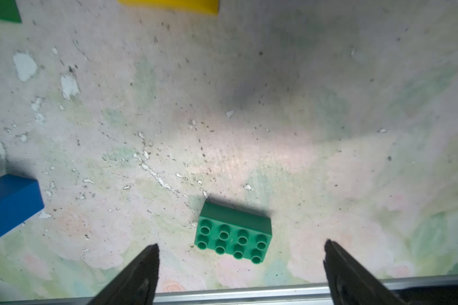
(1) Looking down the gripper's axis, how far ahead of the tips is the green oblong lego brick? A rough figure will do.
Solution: 2 inches
